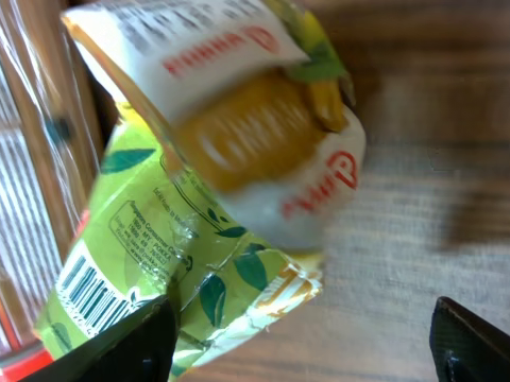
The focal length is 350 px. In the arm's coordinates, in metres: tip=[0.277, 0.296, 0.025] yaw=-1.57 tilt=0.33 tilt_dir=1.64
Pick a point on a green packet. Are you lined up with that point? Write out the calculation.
Green packet: at (159, 242)
Spot straight below the gripper: (332, 247)
Gap right in the picture ≈ -0.037 m
Gap up in the picture ≈ 0.021 m
Picture right, in the arm's axes = (cos(yaw), sin(yaw)) = (cos(-1.57), sin(-1.57)) = (0.001, -1.000)
Picture up, in the arm's axes = (-sin(yaw), cos(yaw)) = (1.000, 0.001)
Move = gap right * picture right + gap up * picture up = -0.037 * (0.001, -1.000) + 0.021 * (1.000, 0.001) = (0.021, 0.037) m
Target = tip + move = (0.277, 0.296) + (0.021, 0.037) = (0.298, 0.333) m
Distance to move = sqrt(0.021^2 + 0.037^2) = 0.043 m
Lined up (within 0.02 m)? 0.043 >= 0.02, so no
